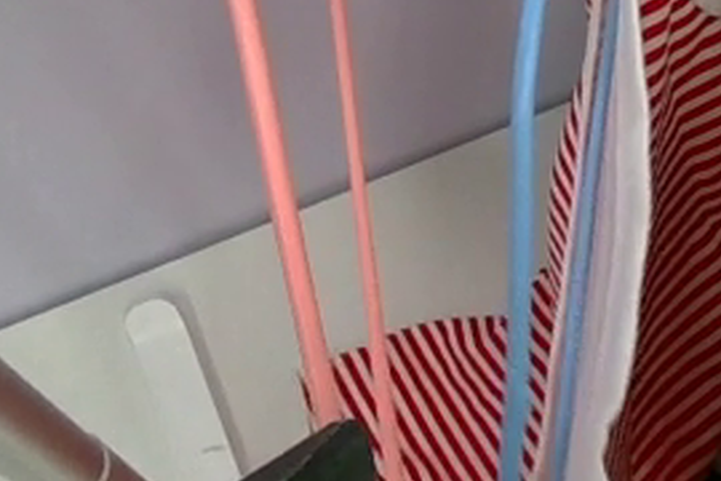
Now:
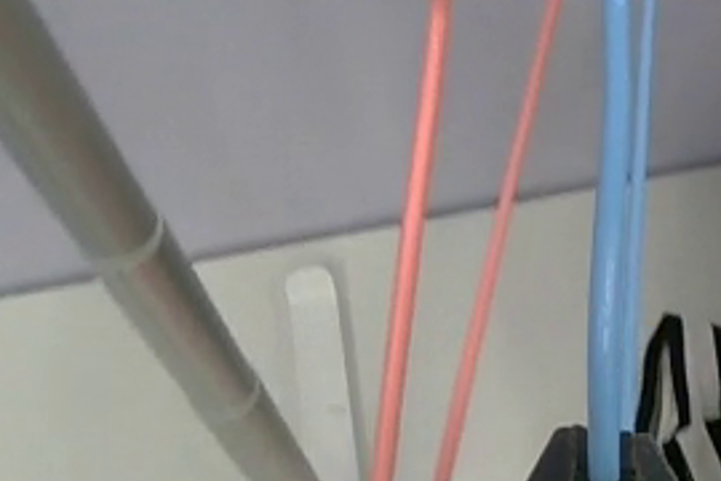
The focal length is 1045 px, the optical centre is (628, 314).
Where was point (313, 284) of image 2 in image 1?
[156, 319]
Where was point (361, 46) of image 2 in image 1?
[146, 48]
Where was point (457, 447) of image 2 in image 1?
hidden
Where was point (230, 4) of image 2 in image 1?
out of view
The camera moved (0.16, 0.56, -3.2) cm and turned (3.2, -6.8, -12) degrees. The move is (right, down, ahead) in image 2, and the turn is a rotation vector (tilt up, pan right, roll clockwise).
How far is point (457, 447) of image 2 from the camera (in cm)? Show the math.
Same point in image 1: hidden, so can't triangulate
Estimated depth ≈ 59.1 cm
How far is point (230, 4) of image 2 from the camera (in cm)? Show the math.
Same point in image 1: out of view, so can't triangulate
Estimated depth ≈ 47.7 cm
